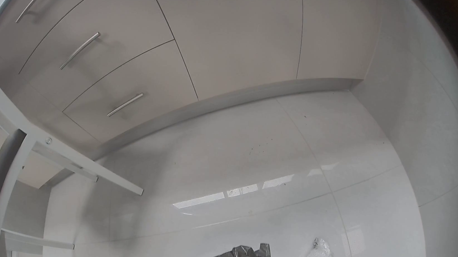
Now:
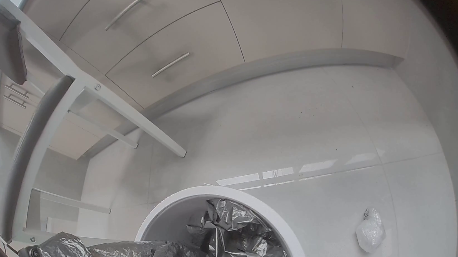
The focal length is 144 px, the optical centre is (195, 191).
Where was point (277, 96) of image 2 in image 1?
[229, 132]
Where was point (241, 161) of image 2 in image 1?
[194, 200]
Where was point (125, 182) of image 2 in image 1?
[86, 217]
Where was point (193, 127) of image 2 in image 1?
[150, 164]
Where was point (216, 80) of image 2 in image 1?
[172, 115]
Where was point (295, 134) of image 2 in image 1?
[245, 172]
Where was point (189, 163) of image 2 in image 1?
[147, 202]
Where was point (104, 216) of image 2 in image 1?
[68, 252]
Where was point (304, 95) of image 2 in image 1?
[256, 130]
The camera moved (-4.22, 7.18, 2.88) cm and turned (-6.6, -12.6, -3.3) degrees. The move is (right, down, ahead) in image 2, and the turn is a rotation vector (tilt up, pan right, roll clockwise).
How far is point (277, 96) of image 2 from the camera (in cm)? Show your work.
Same point in image 1: (229, 132)
Lens distortion: too large to triangulate
Depth by eye ≈ 40.8 cm
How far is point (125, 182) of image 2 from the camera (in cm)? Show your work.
Same point in image 1: (86, 217)
Lens distortion: too large to triangulate
Depth by eye ≈ 67.8 cm
